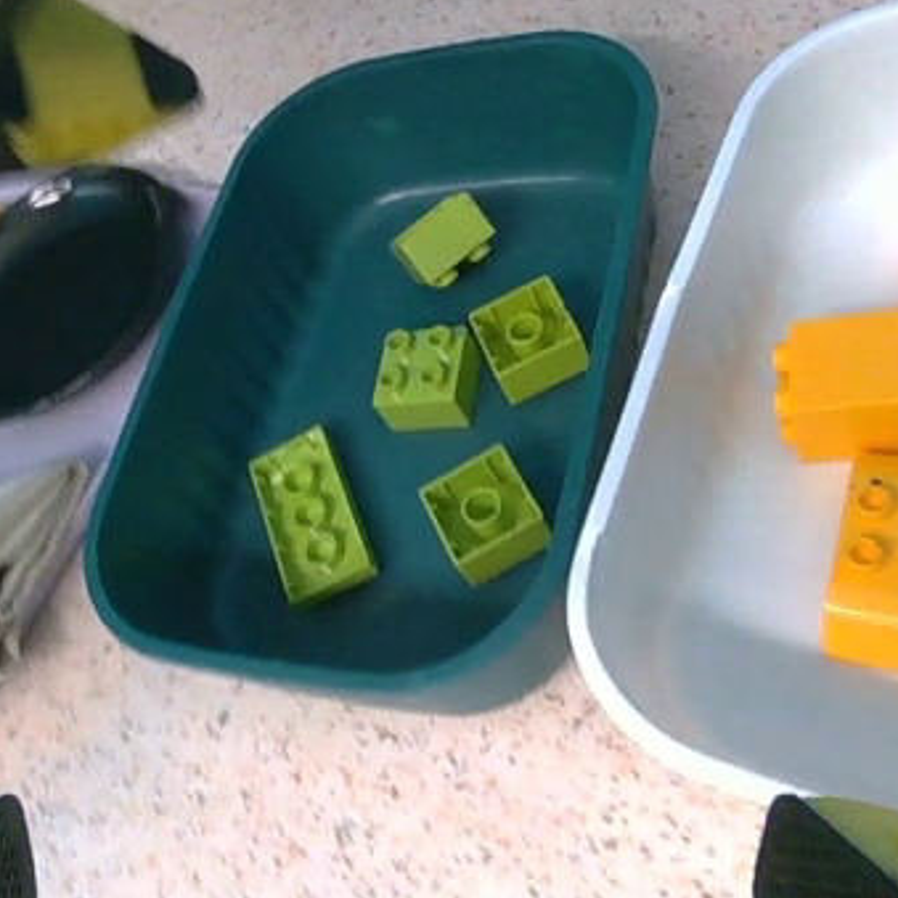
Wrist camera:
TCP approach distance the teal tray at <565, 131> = 34.2 centimeters
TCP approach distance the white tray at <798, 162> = 27.3 centimeters
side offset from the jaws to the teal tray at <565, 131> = right 6.9 centimeters
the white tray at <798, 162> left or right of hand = right
